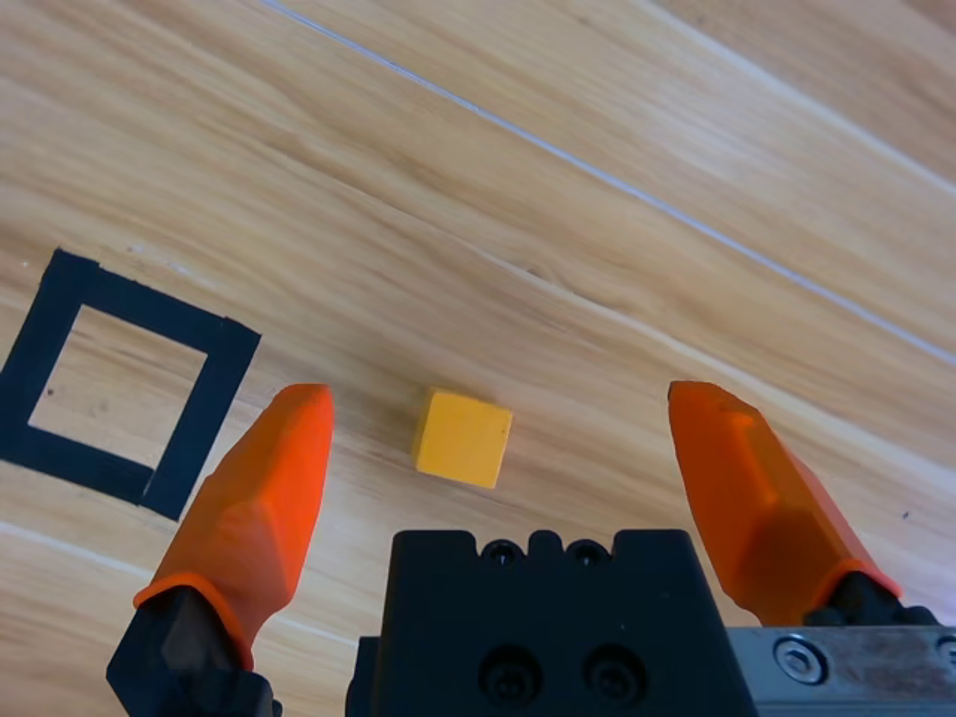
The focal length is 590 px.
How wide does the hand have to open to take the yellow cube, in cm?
roughly 4.2 cm
